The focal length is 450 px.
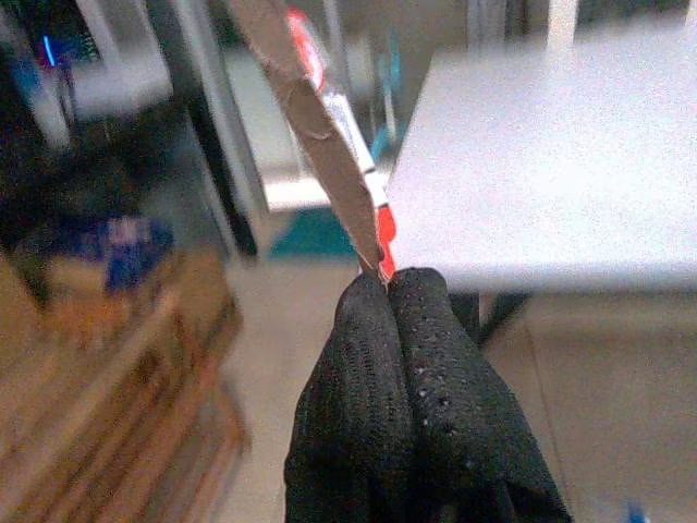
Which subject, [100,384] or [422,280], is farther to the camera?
[100,384]

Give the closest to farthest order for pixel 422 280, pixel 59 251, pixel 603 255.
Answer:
pixel 422 280, pixel 603 255, pixel 59 251

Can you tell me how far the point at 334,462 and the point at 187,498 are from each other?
985 millimetres

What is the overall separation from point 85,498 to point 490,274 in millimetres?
730

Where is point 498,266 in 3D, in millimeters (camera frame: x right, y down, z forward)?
(93, 2, 282)

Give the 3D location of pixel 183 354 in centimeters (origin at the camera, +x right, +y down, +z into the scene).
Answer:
(-34.5, 18.7, 90.8)

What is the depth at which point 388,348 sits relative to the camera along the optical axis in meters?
0.068

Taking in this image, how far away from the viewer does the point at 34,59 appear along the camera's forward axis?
1074 millimetres

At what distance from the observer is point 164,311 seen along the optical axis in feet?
2.445

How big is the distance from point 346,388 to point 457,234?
0.892ft

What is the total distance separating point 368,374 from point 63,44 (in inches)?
53.36

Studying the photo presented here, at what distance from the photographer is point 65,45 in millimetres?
1078

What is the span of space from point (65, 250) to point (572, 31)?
1247 millimetres

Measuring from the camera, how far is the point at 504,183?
1.227 ft

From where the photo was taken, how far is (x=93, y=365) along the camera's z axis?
0.650m

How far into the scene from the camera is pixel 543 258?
0.915 feet

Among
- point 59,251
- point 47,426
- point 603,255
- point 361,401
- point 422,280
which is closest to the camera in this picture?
point 361,401

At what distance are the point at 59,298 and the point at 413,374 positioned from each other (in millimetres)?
1021

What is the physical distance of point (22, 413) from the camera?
594 mm

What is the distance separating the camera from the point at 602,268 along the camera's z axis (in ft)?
0.859

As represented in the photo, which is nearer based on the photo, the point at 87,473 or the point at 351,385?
the point at 351,385

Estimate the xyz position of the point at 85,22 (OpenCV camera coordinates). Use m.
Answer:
(-0.606, -0.548, 1.001)
